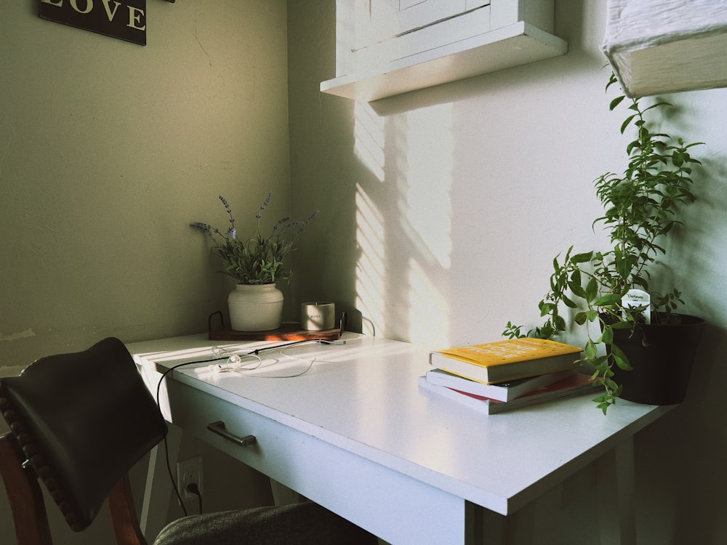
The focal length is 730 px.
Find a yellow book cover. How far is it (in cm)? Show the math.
Pixel: (507, 359)
Edge pixels: (430, 362), (578, 356)
Apparent size = sqrt((578 - 430)^2 + (362 - 356)^2) = 148 px
Real size ≈ 23.3 cm
Depth = focal length * real size / apparent size = 730 * 23.3 / 148 = 114.9 cm
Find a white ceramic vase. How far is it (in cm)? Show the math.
Pixel: (255, 307)
Edge pixels: (230, 309), (282, 305)
Apparent size = sqrt((282 - 230)^2 + (309 - 305)^2) = 52 px
Real size ≈ 11.7 cm
Depth = focal length * real size / apparent size = 730 * 11.7 / 52 = 164.2 cm
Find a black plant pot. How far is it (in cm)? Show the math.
Pixel: (659, 360)
Edge pixels: (630, 400), (689, 315)
Apparent size = sqrt((689 - 630)^2 + (400 - 315)^2) = 103 px
Real size ≈ 15.4 cm
Depth = focal length * real size / apparent size = 730 * 15.4 / 103 = 109.1 cm
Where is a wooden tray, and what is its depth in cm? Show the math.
Pixel: (276, 333)
Edge pixels: (209, 335), (340, 333)
Apparent size = sqrt((340 - 209)^2 + (335 - 333)^2) = 131 px
Real size ≈ 28.8 cm
Depth = focal length * real size / apparent size = 730 * 28.8 / 131 = 160.5 cm
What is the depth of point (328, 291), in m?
1.80
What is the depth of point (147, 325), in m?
1.64
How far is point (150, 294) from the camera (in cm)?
164.1
